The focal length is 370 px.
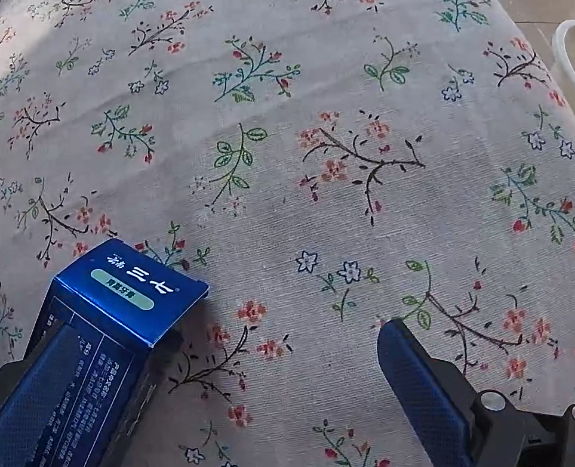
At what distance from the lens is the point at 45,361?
77 millimetres

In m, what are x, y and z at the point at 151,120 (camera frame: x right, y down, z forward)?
(-0.072, -0.061, 0.183)

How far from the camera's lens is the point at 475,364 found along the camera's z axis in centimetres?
12.7

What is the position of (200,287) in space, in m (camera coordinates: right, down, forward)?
(-0.034, 0.022, 0.144)

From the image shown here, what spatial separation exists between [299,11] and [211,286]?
157 millimetres

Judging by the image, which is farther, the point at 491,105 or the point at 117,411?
the point at 491,105

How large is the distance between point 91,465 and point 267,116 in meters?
0.171

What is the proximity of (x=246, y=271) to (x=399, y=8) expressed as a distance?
162 millimetres

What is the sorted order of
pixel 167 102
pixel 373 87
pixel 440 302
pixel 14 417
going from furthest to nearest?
pixel 167 102 → pixel 373 87 → pixel 440 302 → pixel 14 417

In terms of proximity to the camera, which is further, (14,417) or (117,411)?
(117,411)

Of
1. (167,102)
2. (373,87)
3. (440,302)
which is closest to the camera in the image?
(440,302)

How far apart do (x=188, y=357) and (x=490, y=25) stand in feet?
0.749

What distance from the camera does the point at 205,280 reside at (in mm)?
155

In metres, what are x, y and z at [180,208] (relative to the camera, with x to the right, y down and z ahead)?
(-0.050, -0.012, 0.166)

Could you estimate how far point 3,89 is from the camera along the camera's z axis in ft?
0.710

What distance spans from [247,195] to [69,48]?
0.191 m

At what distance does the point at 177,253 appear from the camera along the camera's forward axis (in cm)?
16.3

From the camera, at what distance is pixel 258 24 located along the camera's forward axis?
186 mm

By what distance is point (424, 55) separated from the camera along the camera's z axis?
0.524 ft

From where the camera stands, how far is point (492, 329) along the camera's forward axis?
13.0cm

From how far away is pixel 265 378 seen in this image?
0.464ft

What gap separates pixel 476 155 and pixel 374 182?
49 millimetres

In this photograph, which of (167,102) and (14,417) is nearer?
(14,417)
